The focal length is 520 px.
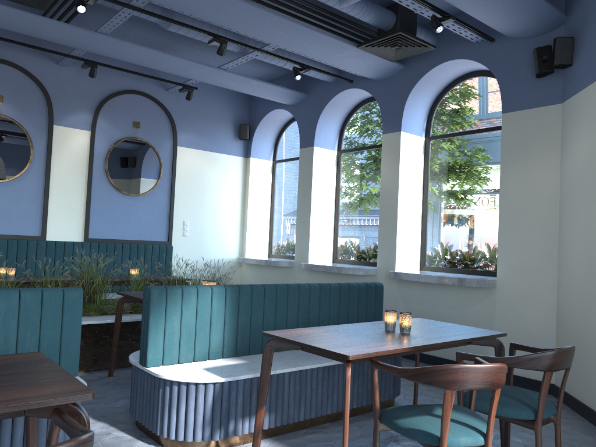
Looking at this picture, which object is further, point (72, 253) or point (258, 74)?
point (258, 74)

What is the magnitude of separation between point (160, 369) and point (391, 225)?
12.4ft

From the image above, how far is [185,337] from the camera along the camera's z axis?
3362mm

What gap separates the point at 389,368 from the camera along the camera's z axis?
2400mm

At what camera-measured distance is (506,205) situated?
5.15m

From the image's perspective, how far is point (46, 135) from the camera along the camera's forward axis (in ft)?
22.2

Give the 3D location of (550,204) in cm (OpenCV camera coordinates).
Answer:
(236, -18, 481)

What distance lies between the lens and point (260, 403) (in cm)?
290

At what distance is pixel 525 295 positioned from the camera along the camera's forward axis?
16.2 ft

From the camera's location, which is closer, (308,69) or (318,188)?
(308,69)

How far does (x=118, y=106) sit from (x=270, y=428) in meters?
5.57

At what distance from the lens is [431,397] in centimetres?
442

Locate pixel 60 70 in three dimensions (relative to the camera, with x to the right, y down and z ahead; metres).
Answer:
(-3.16, -2.04, 6.89)

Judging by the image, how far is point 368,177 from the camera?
7278 millimetres

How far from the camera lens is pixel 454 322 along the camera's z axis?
5.52 metres

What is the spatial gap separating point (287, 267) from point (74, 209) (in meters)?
3.09

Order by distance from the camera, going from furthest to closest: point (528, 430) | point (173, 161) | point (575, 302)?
1. point (173, 161)
2. point (575, 302)
3. point (528, 430)

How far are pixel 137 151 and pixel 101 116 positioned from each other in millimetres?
682

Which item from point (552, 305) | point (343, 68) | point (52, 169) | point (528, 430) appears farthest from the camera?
point (52, 169)

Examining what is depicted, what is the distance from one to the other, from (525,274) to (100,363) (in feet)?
13.4

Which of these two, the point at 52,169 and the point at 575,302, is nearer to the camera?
the point at 575,302

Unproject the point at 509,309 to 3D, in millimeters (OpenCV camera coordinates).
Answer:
(2073, 847, 5057)

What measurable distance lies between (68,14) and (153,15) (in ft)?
5.99
